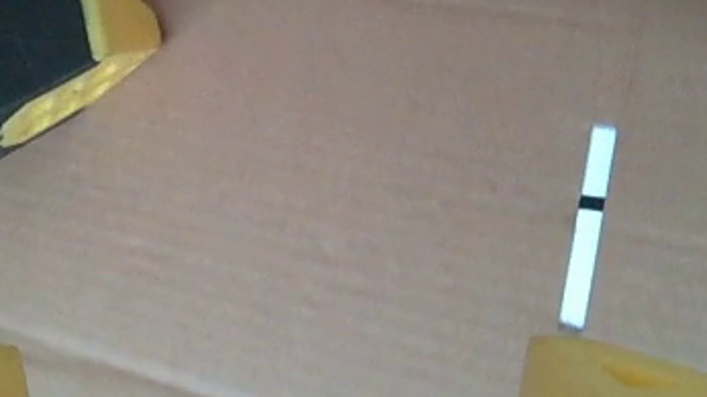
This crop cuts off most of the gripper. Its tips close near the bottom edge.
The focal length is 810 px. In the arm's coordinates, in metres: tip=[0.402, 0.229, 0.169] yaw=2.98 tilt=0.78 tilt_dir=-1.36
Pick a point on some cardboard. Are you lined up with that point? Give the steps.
Cardboard: at (379, 162)
Going straight down, the gripper lands at: (452, 329)
Gap right in the image ≈ -0.018 m
Gap up in the image ≈ 0.051 m
Image right, in the arm's axes = (cos(yaw), sin(yaw)) = (cos(2.98), sin(2.98)) = (-0.987, 0.161)
Image up, in the arm's axes = (-sin(yaw), cos(yaw)) = (-0.161, -0.987)
Move = gap right × image right + gap up × image up = -0.018 × (-0.987, 0.161) + 0.051 × (-0.161, -0.987) = (0.010, -0.053) m
Goal = tip + move = (0.402, 0.229) + (0.010, -0.053) = (0.412, 0.176) m
Distance to move = √(0.010² + (-0.053)²) = 0.054 m
Lined up (within 0.02 m)? 0.054 ≥ 0.02, so no
